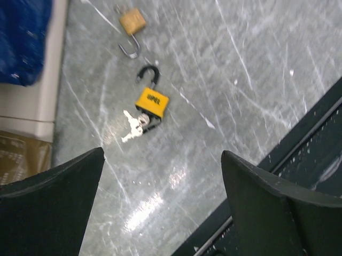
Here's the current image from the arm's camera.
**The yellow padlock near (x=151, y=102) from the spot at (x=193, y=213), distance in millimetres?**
207

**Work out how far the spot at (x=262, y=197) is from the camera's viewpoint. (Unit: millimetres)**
82

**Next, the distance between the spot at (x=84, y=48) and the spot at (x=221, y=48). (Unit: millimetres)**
235

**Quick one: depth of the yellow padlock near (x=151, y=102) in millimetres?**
331

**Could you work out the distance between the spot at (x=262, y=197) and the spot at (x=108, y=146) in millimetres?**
306

